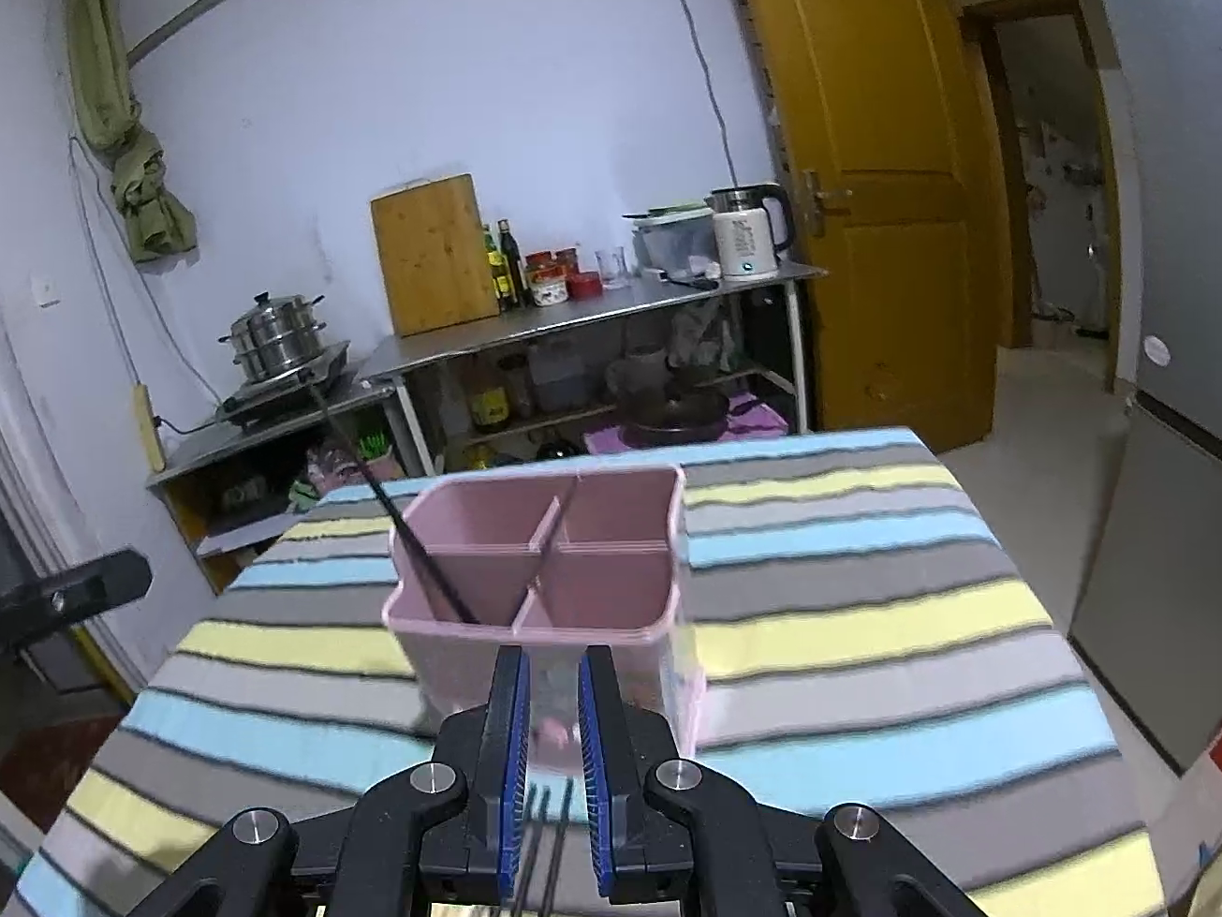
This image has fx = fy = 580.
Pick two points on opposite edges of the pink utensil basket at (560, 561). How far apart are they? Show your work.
True span ≈ 16.4 cm
Edge pixels: (526, 474), (554, 767)
Apparent span = √((554 − 526)² + (767 − 474)²) = 294 px
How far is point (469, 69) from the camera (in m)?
1.297
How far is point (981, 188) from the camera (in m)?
1.237
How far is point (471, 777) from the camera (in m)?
0.082
